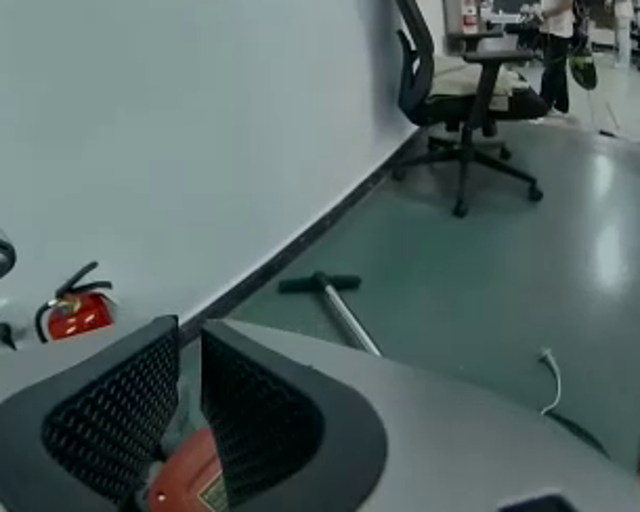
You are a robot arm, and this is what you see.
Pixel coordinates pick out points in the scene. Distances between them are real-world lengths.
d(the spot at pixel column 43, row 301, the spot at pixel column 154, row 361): 26.5 inches
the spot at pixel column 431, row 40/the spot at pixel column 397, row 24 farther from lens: The spot at pixel column 397, row 24
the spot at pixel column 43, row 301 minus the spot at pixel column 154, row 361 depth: 16.7 inches
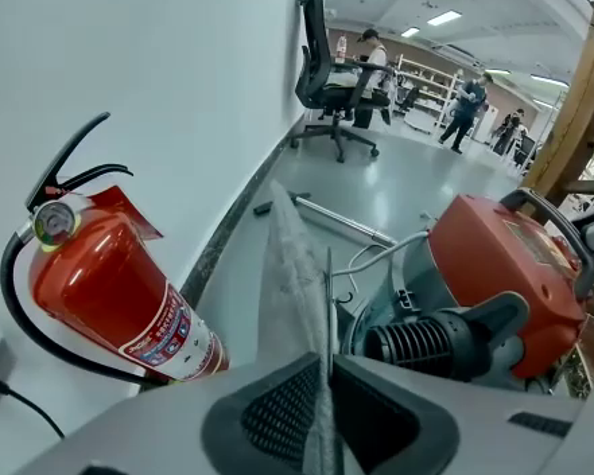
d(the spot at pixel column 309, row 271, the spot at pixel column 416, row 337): 3.4 inches
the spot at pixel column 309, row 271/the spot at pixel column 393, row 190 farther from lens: The spot at pixel column 393, row 190
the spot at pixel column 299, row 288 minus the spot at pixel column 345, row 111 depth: -47.0 inches
